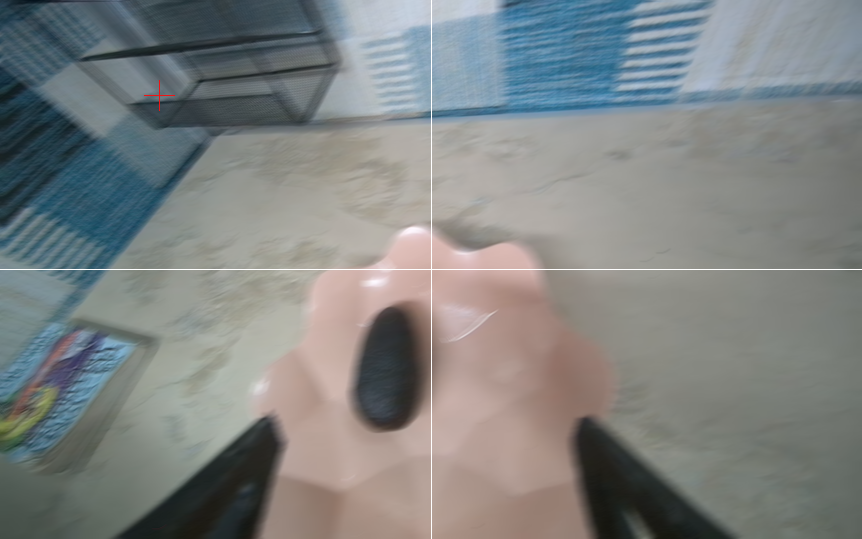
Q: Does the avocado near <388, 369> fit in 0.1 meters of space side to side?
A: Yes.
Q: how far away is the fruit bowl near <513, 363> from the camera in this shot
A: Around 0.241 meters.
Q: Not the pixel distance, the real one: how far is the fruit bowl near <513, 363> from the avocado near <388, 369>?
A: Around 0.099 meters.
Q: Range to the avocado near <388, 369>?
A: Around 0.231 meters.
